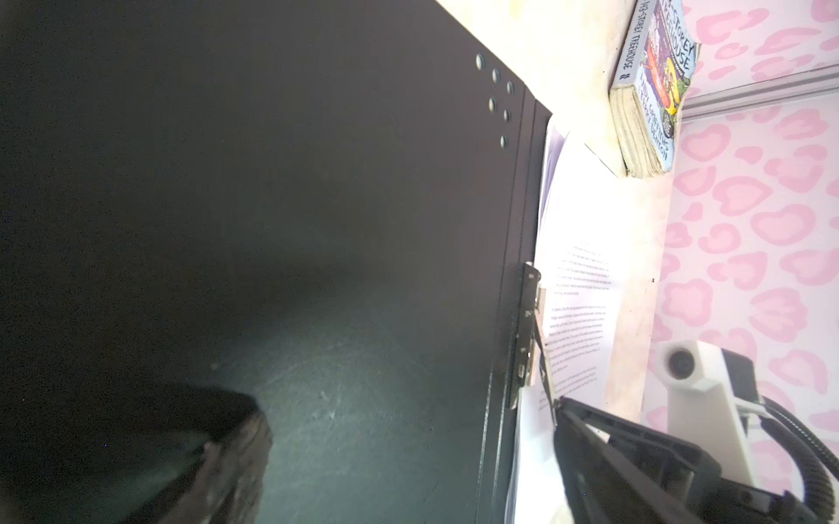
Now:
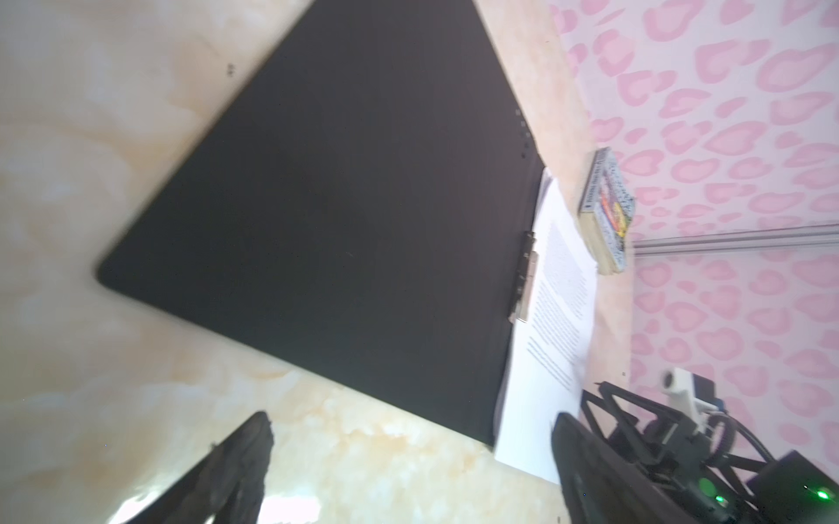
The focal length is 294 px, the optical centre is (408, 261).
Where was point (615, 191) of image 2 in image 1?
[670, 37]
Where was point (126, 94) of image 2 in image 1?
out of view
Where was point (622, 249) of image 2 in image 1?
[670, 135]
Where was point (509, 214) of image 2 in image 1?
[486, 155]
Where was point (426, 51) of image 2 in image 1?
out of view
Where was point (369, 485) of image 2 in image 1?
out of view
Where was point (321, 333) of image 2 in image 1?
out of view
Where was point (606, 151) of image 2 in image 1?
out of view
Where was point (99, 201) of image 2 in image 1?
out of view
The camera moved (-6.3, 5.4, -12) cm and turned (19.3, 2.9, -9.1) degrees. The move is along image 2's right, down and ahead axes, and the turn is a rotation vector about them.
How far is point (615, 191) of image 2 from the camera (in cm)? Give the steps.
Match in image 1: (670, 37)
Lens distortion: small, but non-square pixels can throw off triangulation
Depth by eye ≈ 54.6 cm
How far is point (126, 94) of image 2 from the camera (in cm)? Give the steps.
Match in image 1: out of view, so can't triangulate
Depth by eye ≈ 10.2 cm
